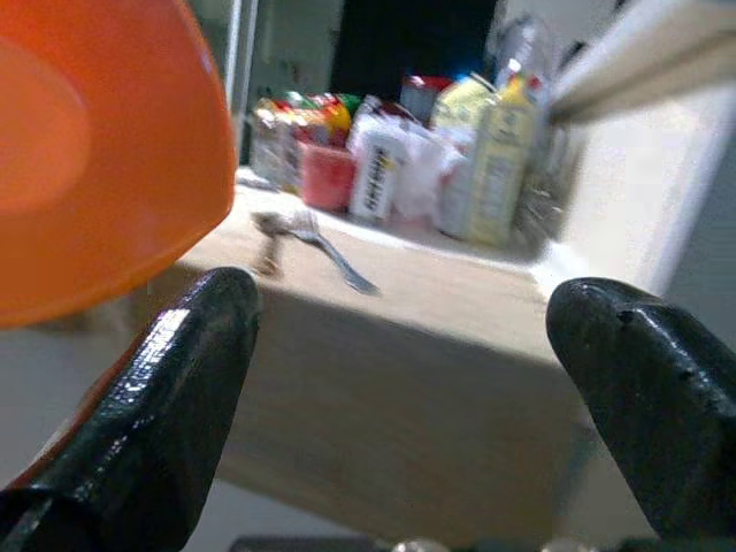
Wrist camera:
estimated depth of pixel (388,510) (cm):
35
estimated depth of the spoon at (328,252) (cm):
43
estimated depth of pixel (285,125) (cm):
72
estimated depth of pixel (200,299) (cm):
8
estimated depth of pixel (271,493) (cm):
38
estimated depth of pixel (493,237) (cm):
62
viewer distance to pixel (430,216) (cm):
62
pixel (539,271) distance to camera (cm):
50
